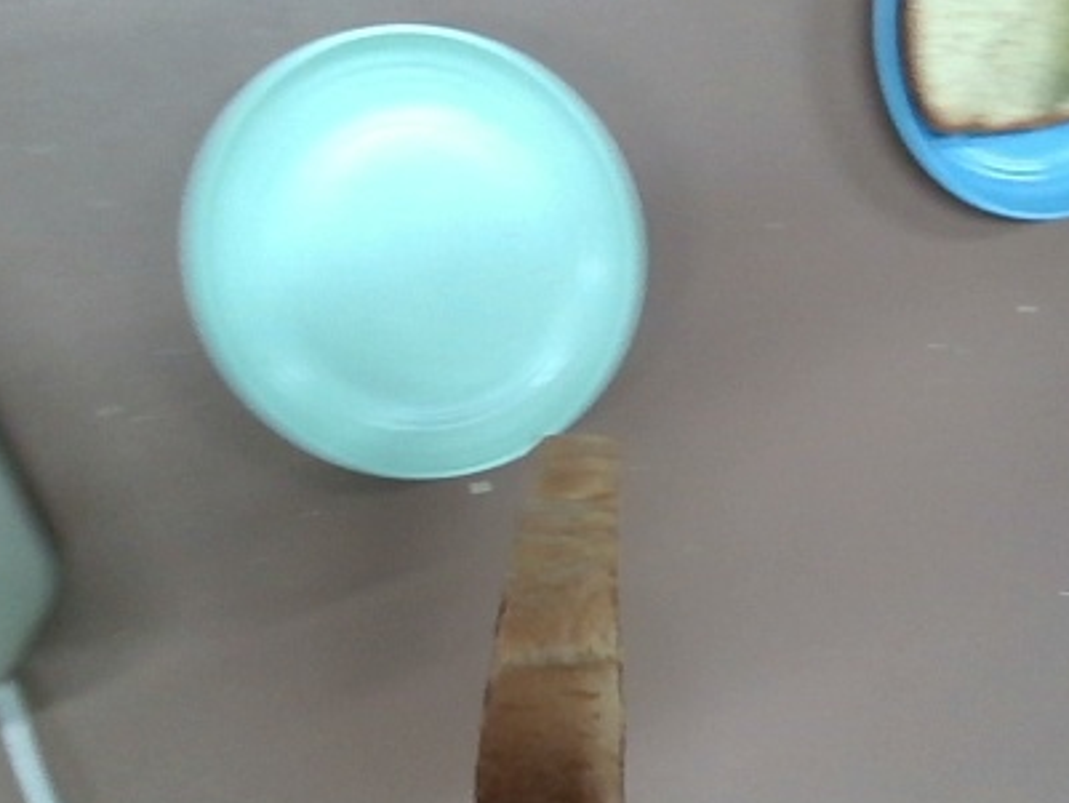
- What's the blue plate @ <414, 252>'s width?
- ~8.0in.
